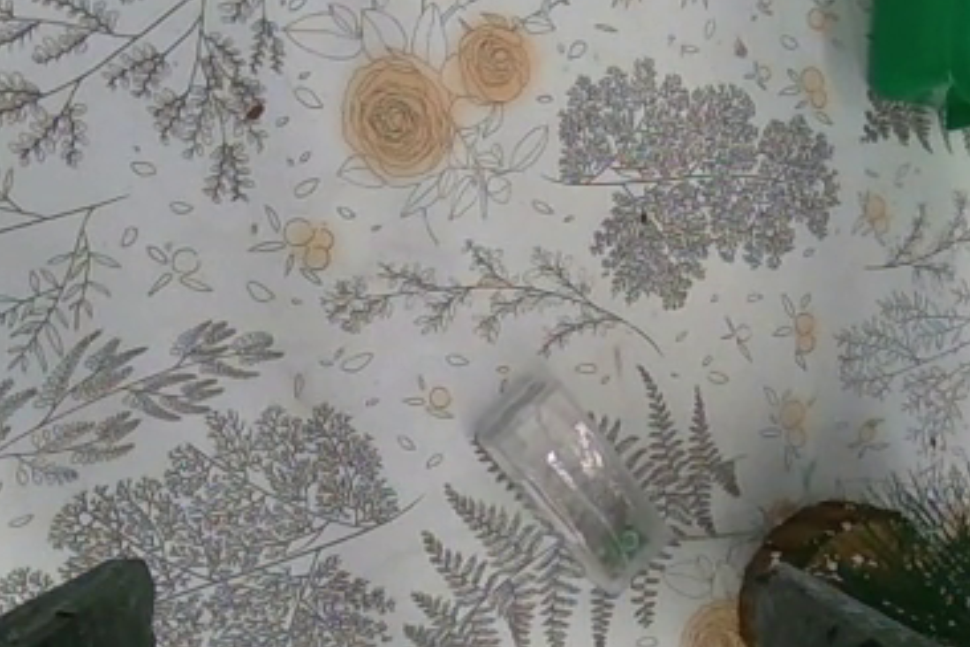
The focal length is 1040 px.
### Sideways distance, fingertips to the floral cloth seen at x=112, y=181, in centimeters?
Left: 10.1 cm

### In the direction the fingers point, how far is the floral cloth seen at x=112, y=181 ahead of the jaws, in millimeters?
About 172 mm

